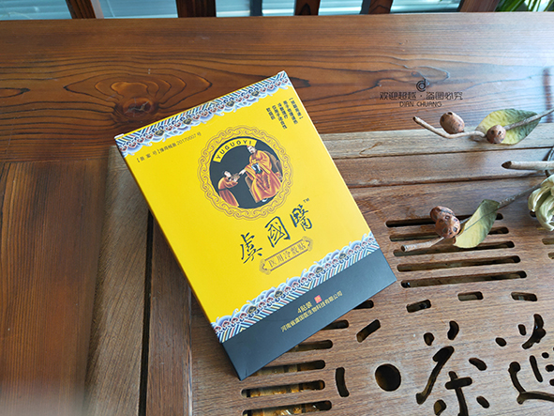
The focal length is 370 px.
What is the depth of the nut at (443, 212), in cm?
30.6
